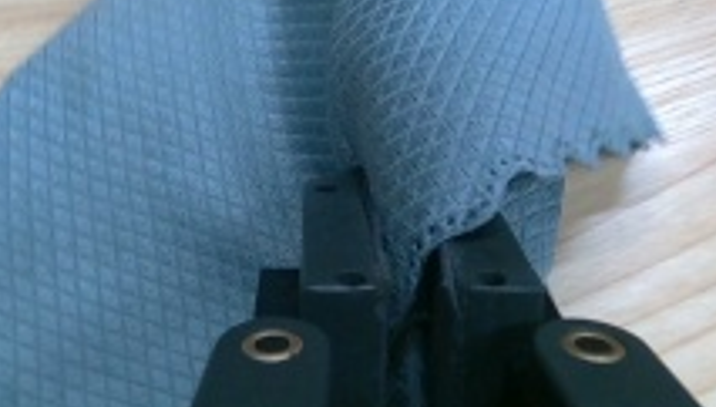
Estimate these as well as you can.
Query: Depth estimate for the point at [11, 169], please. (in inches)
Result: 4.1 in
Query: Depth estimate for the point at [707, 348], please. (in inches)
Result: 5.0 in
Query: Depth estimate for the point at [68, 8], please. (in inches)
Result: 5.6 in
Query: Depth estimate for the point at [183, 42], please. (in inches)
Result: 4.9 in
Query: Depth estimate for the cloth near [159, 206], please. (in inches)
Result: 4.2 in
